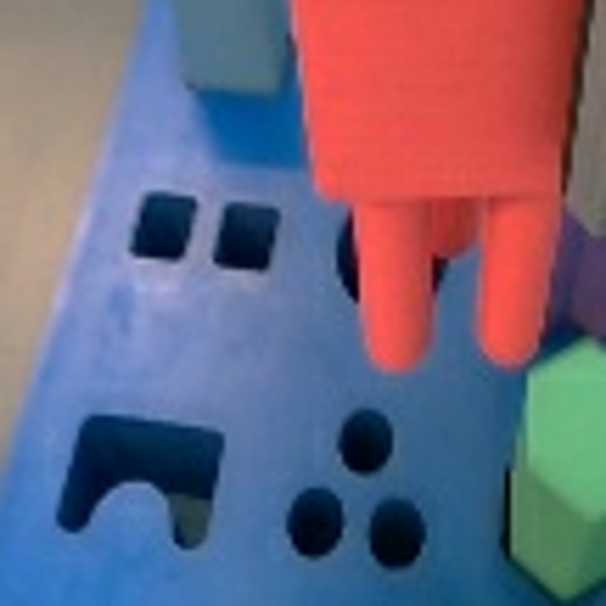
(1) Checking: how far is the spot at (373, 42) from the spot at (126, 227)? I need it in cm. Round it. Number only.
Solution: 24
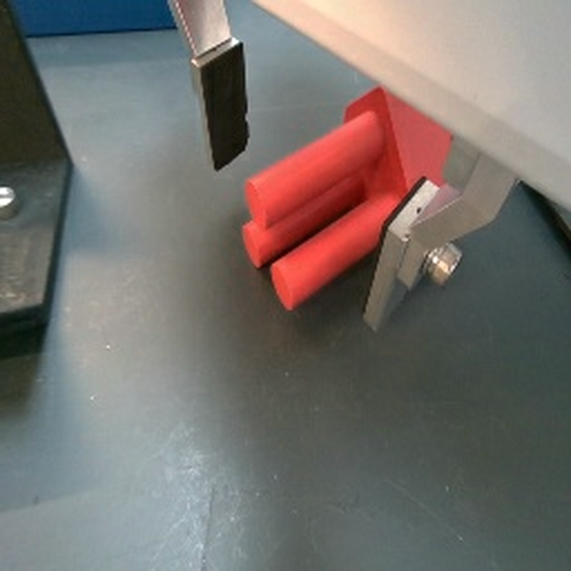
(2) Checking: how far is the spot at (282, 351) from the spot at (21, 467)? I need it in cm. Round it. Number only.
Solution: 10
